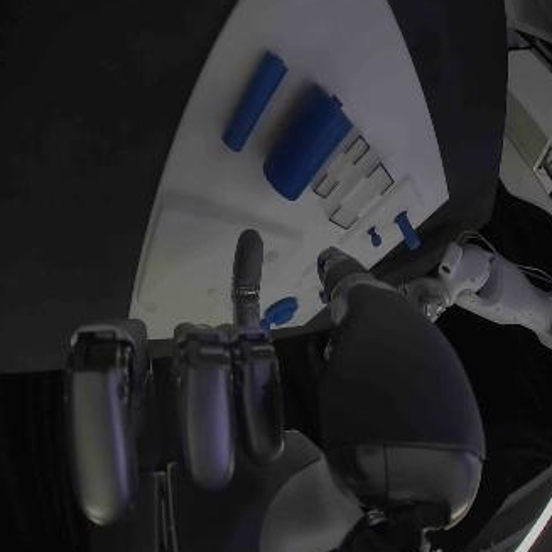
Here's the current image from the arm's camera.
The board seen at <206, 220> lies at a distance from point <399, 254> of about 15.5 inches.
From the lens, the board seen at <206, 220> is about 6.7 inches away.
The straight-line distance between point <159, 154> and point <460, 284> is 22.7 inches.
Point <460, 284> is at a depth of 16.5 inches.
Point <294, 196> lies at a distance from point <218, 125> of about 2.5 inches.
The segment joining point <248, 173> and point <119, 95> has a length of 3.9 inches.
